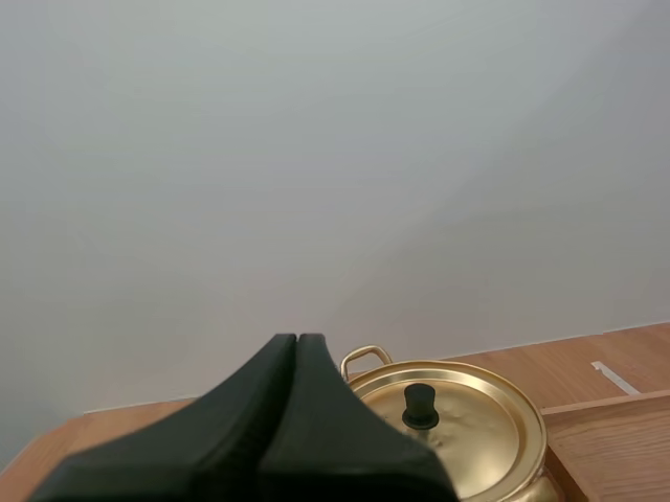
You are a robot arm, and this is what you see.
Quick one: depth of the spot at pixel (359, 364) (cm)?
52.1
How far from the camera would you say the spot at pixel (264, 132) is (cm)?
43.1
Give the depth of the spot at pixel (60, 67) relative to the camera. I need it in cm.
39.6
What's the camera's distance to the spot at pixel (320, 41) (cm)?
40.7
